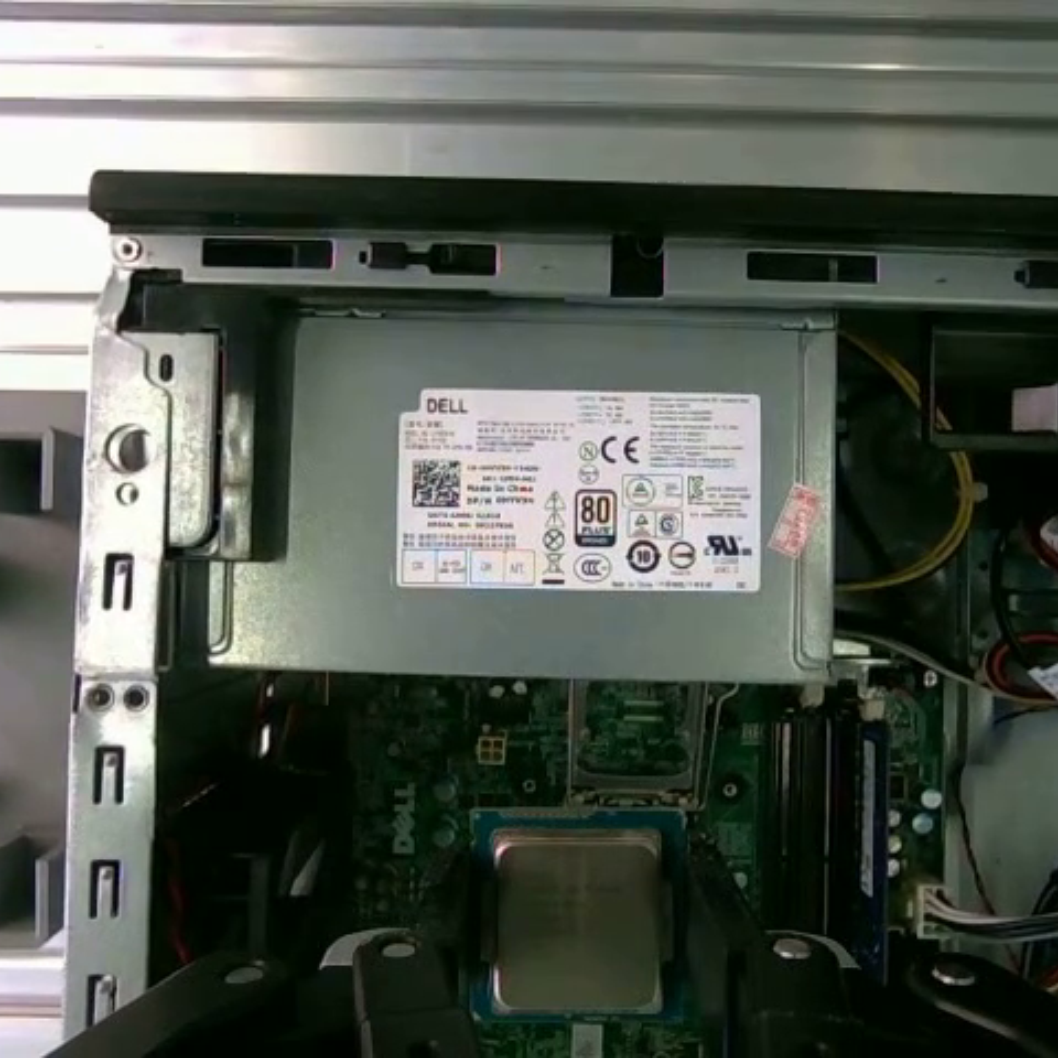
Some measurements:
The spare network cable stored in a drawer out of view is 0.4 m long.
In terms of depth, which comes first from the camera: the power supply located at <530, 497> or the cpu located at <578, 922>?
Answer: cpu
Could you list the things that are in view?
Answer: In view are a processor, black gripper fingers, a power supply, a green motherboard, a memory module, cables and a metal computer case.
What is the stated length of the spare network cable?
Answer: 0.4 m
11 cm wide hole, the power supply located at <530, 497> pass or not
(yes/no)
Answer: yes
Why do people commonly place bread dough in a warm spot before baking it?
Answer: Warmth helps the yeast become active so that the dough rises.
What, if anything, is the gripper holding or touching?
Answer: The gripper is holding a square computer processor between its black fingers.
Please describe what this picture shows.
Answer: The picture shows a black gripper holding a processor over the green motherboard of an open Dell computer, with a labelled metal power supply mounted nearby.
